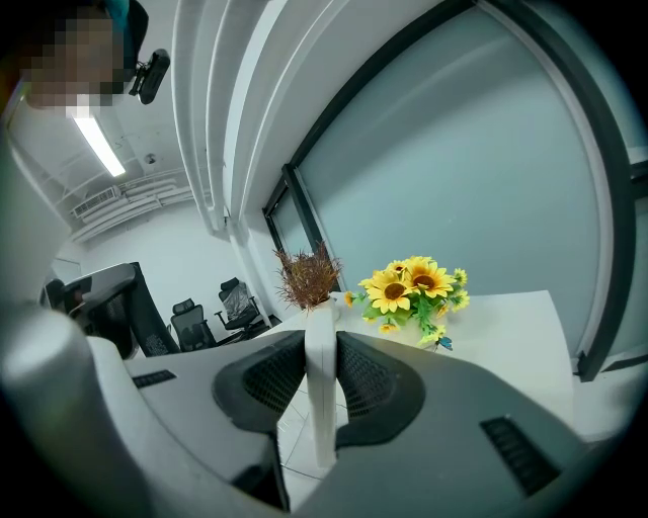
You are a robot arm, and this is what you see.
Checking the surface at column 355, row 168 against the surface at column 188, row 310, the farther from the camera turns out to be the surface at column 188, row 310.
Measured from the camera, the surface at column 187, row 328 is 155.3 cm away.
Looking at the surface at column 436, row 250 and the surface at column 455, row 298, the camera sits closer to the surface at column 455, row 298.
